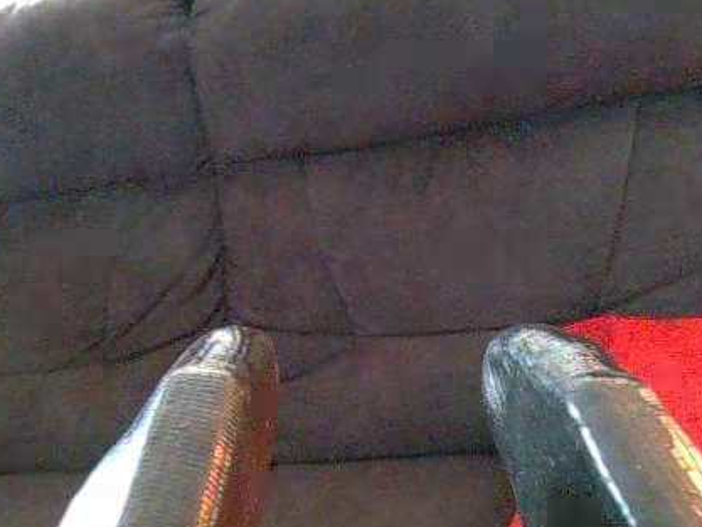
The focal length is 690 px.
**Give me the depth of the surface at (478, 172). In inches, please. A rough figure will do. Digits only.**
24

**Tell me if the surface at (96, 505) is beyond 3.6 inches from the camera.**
nope

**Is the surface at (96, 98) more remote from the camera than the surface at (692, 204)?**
yep

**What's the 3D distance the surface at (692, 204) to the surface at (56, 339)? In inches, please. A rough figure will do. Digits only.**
25

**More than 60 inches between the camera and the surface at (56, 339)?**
nope

